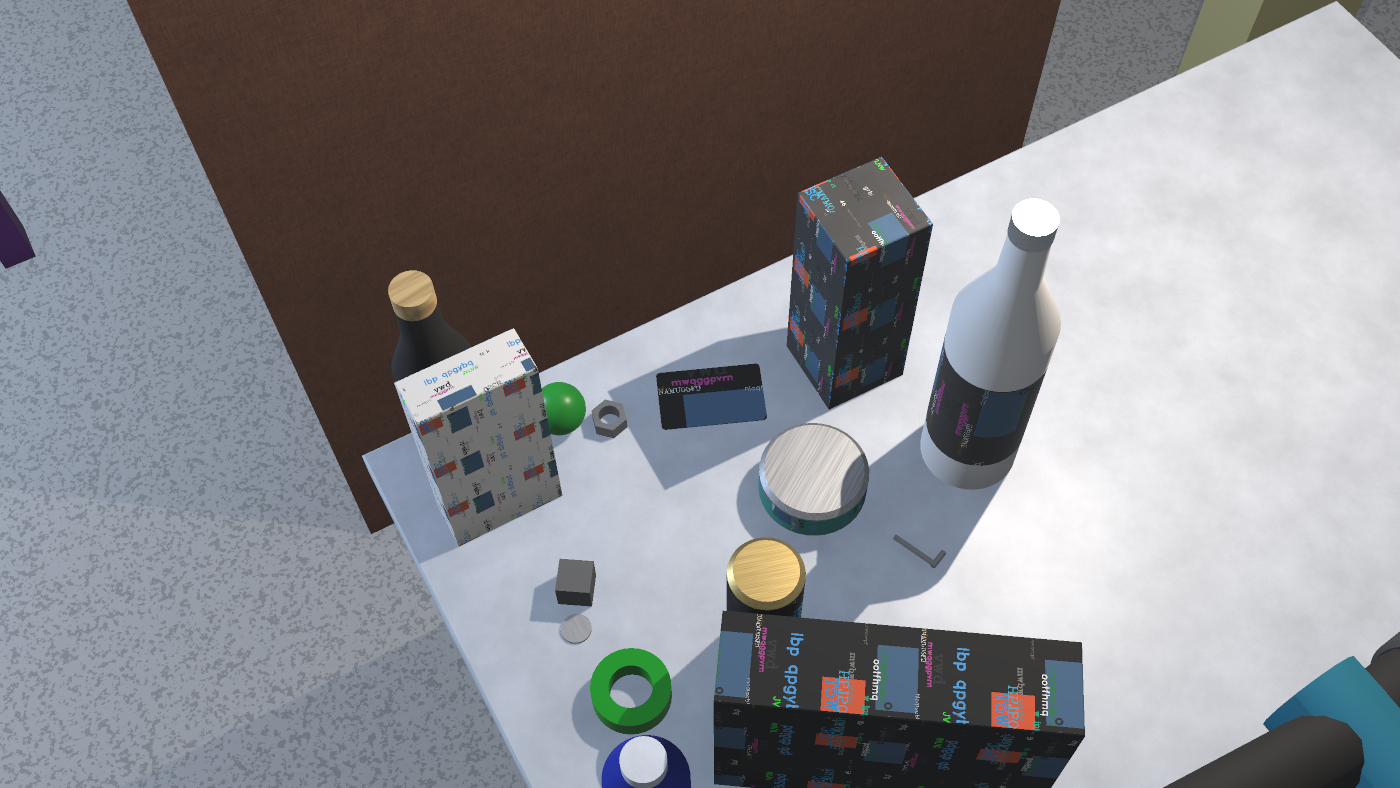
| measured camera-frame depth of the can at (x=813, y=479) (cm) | 115.5 |
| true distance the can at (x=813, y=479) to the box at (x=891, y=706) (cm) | 26.9 |
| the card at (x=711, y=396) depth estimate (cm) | 123.4 |
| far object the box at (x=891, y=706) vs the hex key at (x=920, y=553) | hex key |
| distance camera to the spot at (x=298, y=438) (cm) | 213.0 |
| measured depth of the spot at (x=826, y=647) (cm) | 93.8 |
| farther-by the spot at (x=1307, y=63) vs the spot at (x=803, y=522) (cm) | 26.7 |
